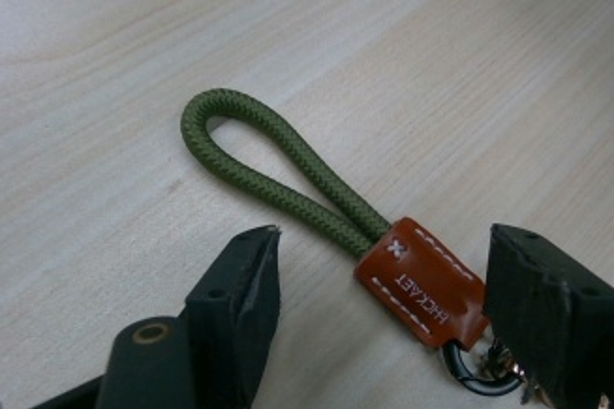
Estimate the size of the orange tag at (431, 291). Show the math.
Real size ~ 3.9 cm
Endpoints: (379, 242), (479, 337)
Size in pixels = sqrt((479 - 379)**2 + (337 - 242)**2) = 138 px
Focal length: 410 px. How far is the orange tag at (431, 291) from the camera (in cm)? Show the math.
Depth = focal length * real size / size in pixels = 410 * 3.9 / 138 = 11.6 cm
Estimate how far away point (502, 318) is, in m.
0.091
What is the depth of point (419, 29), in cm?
14.6
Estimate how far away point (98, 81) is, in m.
0.118
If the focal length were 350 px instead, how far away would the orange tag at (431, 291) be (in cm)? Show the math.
Depth = focal length * real size / size in pixels = 350 * 3.9 / 138 = 9.9 cm
